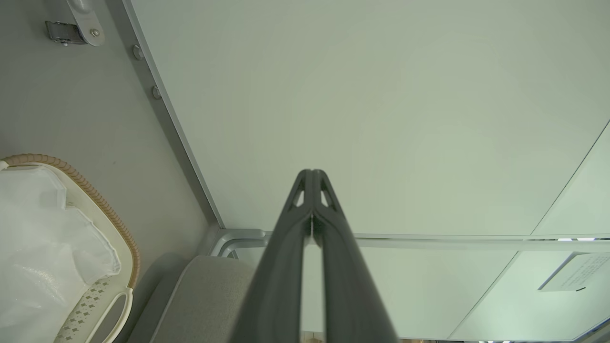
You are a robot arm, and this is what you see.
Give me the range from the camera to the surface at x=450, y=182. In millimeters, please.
657
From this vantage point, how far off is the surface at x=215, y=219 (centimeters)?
96.0
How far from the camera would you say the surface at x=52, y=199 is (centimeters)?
30.9
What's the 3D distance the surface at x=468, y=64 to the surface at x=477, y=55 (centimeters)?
2.2
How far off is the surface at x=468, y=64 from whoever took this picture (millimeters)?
474
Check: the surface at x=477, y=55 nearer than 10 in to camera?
no
